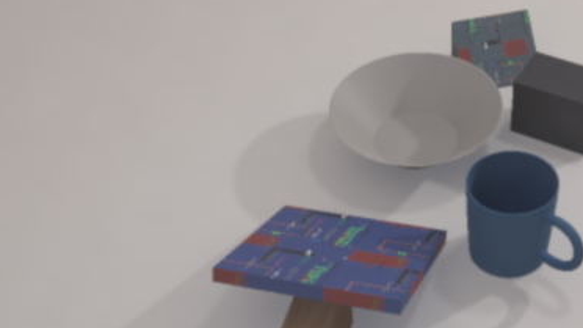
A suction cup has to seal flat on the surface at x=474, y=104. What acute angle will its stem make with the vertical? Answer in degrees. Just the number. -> 46
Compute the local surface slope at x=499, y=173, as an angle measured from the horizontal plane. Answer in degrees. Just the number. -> 88
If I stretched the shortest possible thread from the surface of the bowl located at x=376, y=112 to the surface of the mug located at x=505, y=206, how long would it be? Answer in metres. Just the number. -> 0.047
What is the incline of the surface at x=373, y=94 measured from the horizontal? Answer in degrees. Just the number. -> 46
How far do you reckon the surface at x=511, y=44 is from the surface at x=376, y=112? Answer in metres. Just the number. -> 0.172
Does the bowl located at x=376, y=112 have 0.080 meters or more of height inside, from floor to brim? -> No
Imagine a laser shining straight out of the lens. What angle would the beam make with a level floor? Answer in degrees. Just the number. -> 43
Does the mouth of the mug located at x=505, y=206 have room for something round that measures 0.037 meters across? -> Yes
